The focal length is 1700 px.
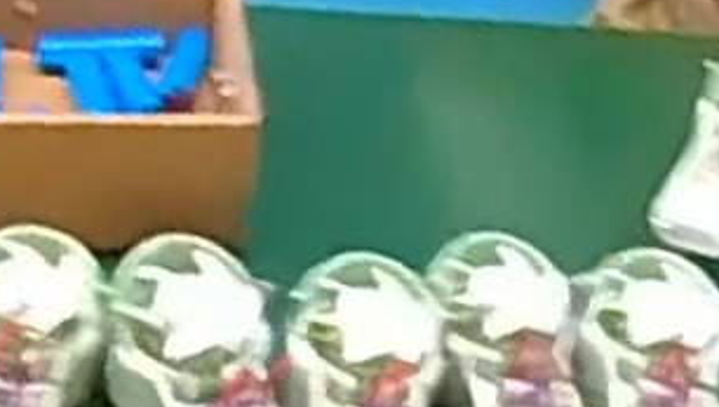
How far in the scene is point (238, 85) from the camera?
2.743 feet

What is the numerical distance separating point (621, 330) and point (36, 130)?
10.48 inches

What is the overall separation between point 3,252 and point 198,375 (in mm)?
99

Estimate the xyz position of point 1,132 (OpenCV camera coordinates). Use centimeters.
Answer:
(-15.6, -3.1, 73.9)

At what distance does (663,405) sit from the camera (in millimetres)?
671

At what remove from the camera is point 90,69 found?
0.91 metres

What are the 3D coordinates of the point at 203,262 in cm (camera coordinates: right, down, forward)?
(-6.3, 2.4, 68.4)

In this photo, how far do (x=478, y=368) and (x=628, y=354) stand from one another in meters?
0.06

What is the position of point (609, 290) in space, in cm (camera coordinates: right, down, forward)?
(10.6, 3.7, 71.6)

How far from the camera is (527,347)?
2.277 feet

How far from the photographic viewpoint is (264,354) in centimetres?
67.1

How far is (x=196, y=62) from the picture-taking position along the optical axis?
0.91m

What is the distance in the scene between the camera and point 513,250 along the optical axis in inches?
28.78

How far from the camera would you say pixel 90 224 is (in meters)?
0.75

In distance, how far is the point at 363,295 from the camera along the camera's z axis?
0.68 m
